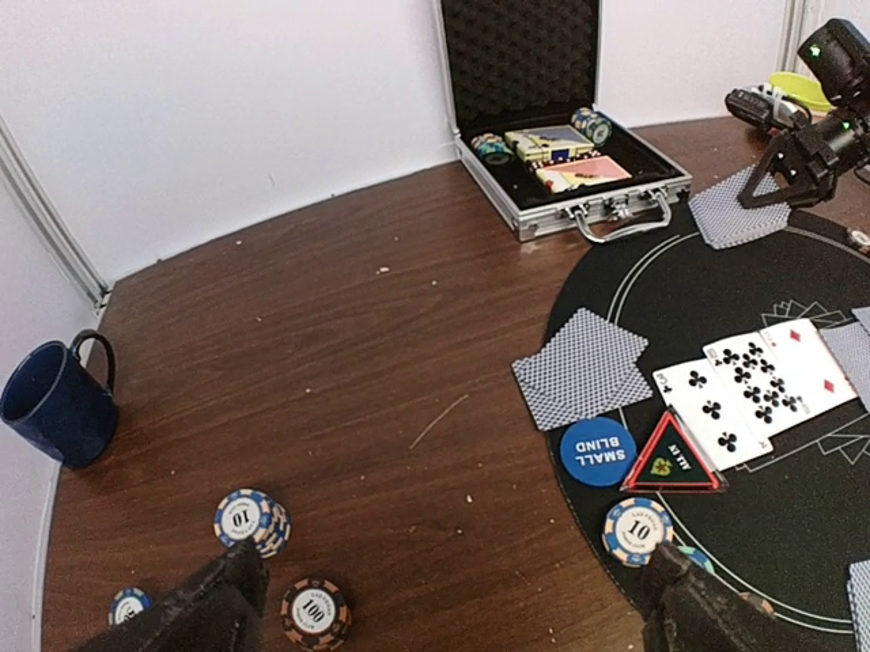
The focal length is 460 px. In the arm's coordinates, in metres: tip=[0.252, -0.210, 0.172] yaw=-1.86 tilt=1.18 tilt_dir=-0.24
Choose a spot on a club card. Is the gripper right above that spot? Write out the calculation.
Club card: pixel (689, 386)
Where the gripper would land: (484, 642)
Offset right in the picture: about 0.151 m
Offset up in the picture: about 0.151 m
Picture right, in the arm's axes = (cos(yaw), sin(yaw)) = (cos(-1.86), sin(-1.86)) = (-0.285, -0.958)
Picture up, in the arm's axes = (-sin(yaw), cos(yaw)) = (0.958, -0.285)
Move = offset right * picture right + offset up * picture up = 0.151 * (-0.285, -0.958) + 0.151 * (0.958, -0.285) = (0.102, -0.188) m
Goal = tip + move = (0.252, -0.210) + (0.102, -0.188) = (0.354, -0.398) m
Length of the move = sqrt(0.102^2 + (-0.188)^2) = 0.214 m
Lined up (within 0.02 m)? 0.214 >= 0.02, so no
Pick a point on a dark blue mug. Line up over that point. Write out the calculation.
Dark blue mug: pixel (56, 406)
Where the gripper would land: (484, 642)
Offset right in the picture: about -0.326 m
Offset up in the picture: about 0.118 m
Picture right, in the arm's axes = (cos(yaw), sin(yaw)) = (cos(-1.86), sin(-1.86)) = (-0.285, -0.958)
Picture up, in the arm's axes = (-sin(yaw), cos(yaw)) = (0.958, -0.285)
Move = offset right * picture right + offset up * picture up = -0.326 * (-0.285, -0.958) + 0.118 * (0.958, -0.285) = (0.206, 0.279) m
Goal = tip + move = (0.252, -0.210) + (0.206, 0.279) = (0.458, 0.069) m
Length of the move = sqrt(0.206^2 + 0.279^2) = 0.347 m
Lined up before the move (within 0.02 m)? 0.347 >= 0.02, so no
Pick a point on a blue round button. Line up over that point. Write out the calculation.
Blue round button: pixel (596, 451)
Where the gripper would land: (484, 642)
Offset right in the picture: about 0.074 m
Offset up in the picture: about 0.111 m
Picture right, in the arm's axes = (cos(yaw), sin(yaw)) = (cos(-1.86), sin(-1.86)) = (-0.285, -0.958)
Picture up, in the arm's axes = (-sin(yaw), cos(yaw)) = (0.958, -0.285)
Move = offset right * picture right + offset up * picture up = 0.074 * (-0.285, -0.958) + 0.111 * (0.958, -0.285) = (0.085, -0.103) m
Goal = tip + move = (0.252, -0.210) + (0.085, -0.103) = (0.337, -0.313) m
Length of the move = sqrt(0.085^2 + (-0.103)^2) = 0.134 m
Lined up before the move (within 0.02 m)? 0.134 >= 0.02, so no
